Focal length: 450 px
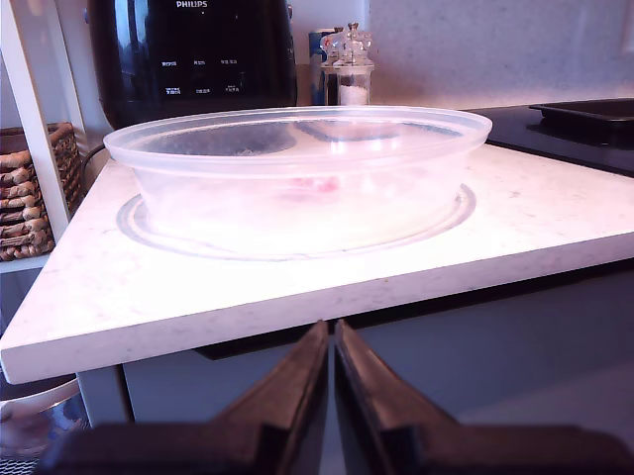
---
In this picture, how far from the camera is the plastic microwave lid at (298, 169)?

0.234 m.

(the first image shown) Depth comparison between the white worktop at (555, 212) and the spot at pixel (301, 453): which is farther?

The white worktop at (555, 212).

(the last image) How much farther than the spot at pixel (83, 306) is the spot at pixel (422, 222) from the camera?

0.087 m.

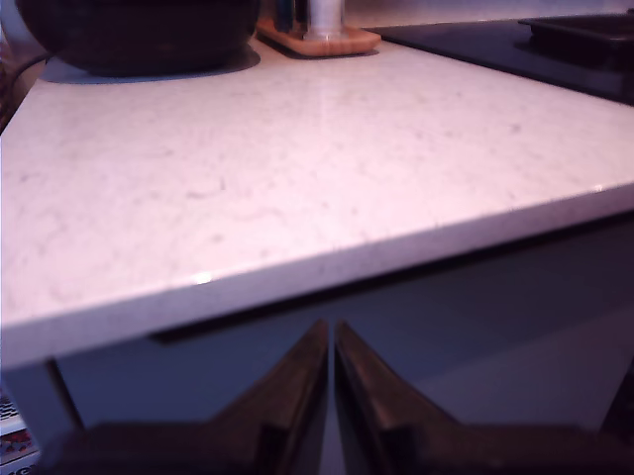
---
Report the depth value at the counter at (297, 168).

0.256 m.

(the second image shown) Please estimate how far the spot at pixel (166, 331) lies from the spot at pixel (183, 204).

0.072 m.

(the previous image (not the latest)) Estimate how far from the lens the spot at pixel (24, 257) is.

0.522 m.

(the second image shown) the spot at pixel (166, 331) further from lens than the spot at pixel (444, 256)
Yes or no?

No.

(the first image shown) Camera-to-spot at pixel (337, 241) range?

0.271 m.

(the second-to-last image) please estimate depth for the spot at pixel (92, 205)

0.374 m.

